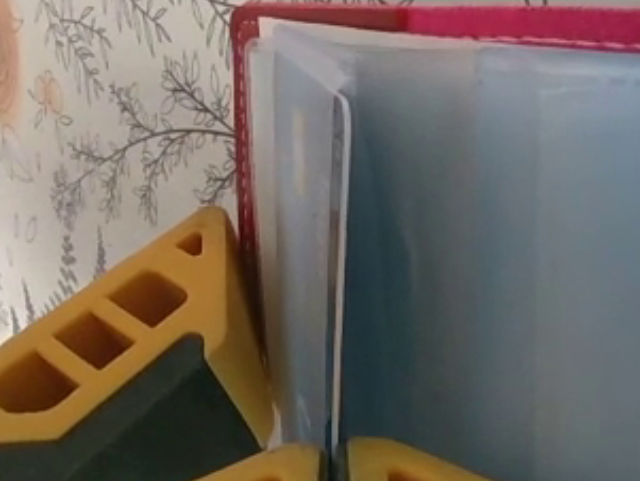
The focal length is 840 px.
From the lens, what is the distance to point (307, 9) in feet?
0.407

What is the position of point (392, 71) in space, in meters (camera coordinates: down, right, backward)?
(-0.022, 0.009, -0.107)

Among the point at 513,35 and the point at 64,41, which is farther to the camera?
the point at 64,41

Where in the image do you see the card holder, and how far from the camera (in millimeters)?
[604,28], 88 millimeters

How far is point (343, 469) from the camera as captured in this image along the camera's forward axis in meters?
0.086

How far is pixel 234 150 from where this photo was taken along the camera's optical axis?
16.0cm

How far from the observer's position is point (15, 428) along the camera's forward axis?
0.113 m

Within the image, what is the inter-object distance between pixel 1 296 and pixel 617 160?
25.3 cm

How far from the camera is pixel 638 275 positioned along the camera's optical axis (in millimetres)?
87

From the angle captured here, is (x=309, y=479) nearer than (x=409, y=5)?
Yes

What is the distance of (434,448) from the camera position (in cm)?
11.6

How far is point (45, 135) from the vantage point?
9.24 inches

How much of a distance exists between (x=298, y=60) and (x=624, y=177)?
2.04 inches

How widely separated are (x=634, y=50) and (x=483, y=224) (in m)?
0.027

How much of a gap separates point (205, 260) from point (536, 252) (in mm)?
63

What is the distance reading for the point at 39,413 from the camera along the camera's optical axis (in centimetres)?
11.5

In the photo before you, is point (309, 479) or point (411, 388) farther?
point (411, 388)

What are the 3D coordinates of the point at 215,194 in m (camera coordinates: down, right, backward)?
(-0.009, -0.021, -0.168)
